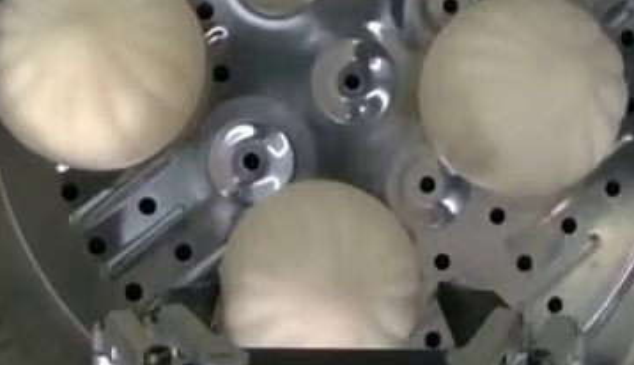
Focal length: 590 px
[INFO] distance from camera to the point at (610, 243) (inches): 9.4
[INFO] distance from camera to the point at (553, 342) (inches): 6.5
[INFO] distance from camera to the point at (66, 204) (inches): 8.6
[INFO] distance from camera to the point at (330, 61) (inches): 9.0
[INFO] distance from camera to the point at (64, 178) (inches): 8.6
[INFO] distance from camera to the point at (172, 252) (inches): 9.0
[INFO] distance from camera to the point at (197, 121) (inches): 8.9
